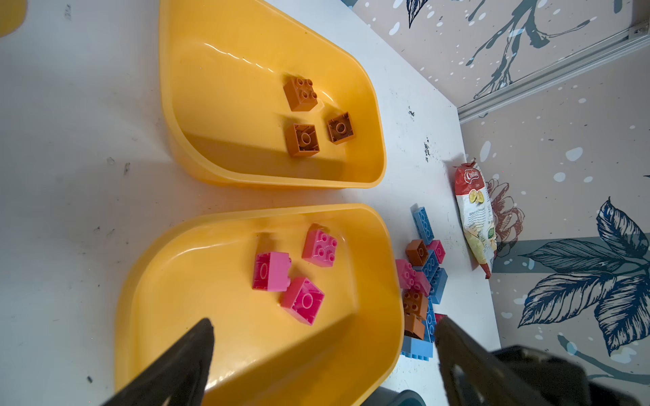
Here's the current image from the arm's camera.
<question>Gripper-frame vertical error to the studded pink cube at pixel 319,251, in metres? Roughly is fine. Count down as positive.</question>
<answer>0.08</answer>
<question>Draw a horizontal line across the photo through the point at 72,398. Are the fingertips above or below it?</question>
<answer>above</answer>
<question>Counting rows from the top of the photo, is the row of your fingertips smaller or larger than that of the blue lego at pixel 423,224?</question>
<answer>larger</answer>
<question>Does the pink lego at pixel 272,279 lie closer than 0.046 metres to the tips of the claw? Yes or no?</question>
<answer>no</answer>
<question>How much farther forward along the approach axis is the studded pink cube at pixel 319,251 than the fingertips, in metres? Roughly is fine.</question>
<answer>0.14</answer>
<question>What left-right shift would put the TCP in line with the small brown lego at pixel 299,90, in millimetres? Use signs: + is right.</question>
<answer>-30</answer>
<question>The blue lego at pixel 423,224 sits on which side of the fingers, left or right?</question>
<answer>right</answer>
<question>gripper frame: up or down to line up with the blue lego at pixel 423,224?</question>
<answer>down</answer>
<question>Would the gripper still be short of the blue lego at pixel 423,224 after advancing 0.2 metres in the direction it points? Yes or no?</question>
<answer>yes</answer>
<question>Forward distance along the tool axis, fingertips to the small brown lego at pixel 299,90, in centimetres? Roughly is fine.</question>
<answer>24</answer>
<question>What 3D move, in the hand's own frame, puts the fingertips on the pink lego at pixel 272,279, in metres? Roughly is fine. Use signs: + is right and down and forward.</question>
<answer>-0.04, 0.06, 0.08</answer>
